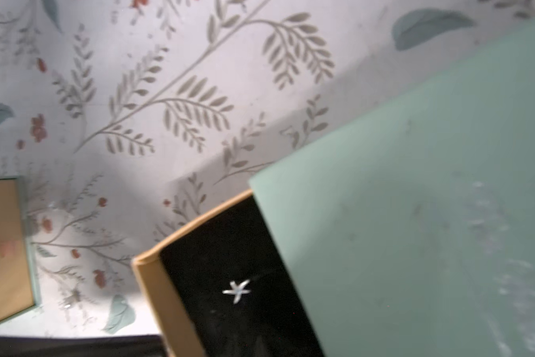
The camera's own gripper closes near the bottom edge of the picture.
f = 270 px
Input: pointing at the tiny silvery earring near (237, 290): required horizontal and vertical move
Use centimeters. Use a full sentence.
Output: Lining the jaws up with the tiny silvery earring near (237, 290) requires a translation of 0.6 centimetres to the left and 0.0 centimetres up.
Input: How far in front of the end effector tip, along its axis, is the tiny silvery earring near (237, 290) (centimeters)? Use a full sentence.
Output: Counting only the direction the gripper points, the tiny silvery earring near (237, 290) is ahead of the jaw tips by 2.9 centimetres.
